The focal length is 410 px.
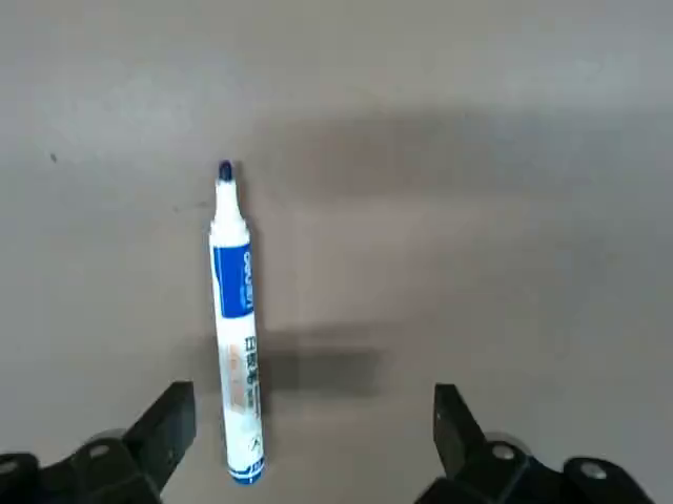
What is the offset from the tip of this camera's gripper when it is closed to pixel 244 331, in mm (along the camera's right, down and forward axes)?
(-29, -21, 6)

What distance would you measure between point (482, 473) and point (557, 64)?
0.463 ft

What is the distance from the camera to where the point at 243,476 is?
17.5 centimetres

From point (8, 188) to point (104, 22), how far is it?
0.236 ft

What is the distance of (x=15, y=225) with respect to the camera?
0.515ft

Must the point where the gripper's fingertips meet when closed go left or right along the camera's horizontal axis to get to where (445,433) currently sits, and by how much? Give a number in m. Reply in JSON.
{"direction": "right", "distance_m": 0.040}

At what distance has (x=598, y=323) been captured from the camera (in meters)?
0.176

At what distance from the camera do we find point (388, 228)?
0.162 metres

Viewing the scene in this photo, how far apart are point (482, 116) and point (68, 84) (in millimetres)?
151

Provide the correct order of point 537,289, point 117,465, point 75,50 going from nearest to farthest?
point 117,465
point 75,50
point 537,289

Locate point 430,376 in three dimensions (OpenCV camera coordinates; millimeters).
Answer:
(41, 52, 180)

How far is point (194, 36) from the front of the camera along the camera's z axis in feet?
0.466

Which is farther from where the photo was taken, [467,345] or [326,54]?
[467,345]

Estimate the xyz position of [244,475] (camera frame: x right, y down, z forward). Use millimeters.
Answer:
(-40, 94, 175)

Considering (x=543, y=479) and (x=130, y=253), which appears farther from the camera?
(x=130, y=253)

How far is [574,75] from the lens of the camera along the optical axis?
14.9cm

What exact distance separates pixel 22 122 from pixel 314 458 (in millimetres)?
182

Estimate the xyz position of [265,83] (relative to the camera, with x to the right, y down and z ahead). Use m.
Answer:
(-0.026, -0.063, 0.147)

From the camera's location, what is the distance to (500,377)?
0.181 metres

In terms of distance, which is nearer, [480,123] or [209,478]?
[480,123]

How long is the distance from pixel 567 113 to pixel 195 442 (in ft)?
0.684

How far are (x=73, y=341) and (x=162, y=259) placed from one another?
0.055 metres

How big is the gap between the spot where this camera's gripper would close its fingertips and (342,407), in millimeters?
33

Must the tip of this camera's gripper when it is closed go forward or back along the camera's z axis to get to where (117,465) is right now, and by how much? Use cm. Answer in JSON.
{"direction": "back", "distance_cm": 6.6}

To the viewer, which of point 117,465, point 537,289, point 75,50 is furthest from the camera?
point 537,289

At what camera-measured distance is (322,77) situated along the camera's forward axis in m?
0.147

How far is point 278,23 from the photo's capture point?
14.2 cm
